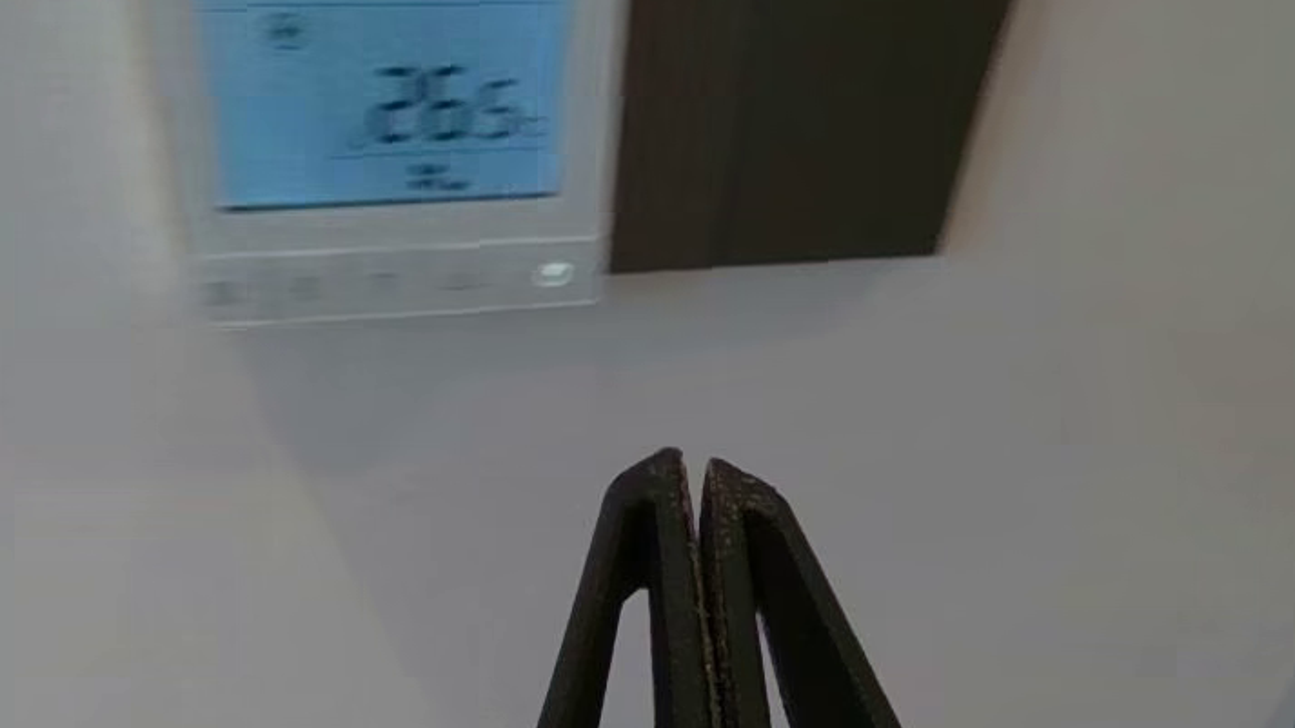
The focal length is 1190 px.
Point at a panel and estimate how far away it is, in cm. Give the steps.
Pixel: (378, 89)
Opposite edges: (157, 93), (616, 93)
Span in the image = 616 - 157 = 459 px
Actual span ~ 8.3 cm
Depth = focal length * actual span / span in the image = 1190 * 8.3 / 459 = 21.5 cm
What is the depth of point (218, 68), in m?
0.20
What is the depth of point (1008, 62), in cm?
26.1
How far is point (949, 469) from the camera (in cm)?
33.1
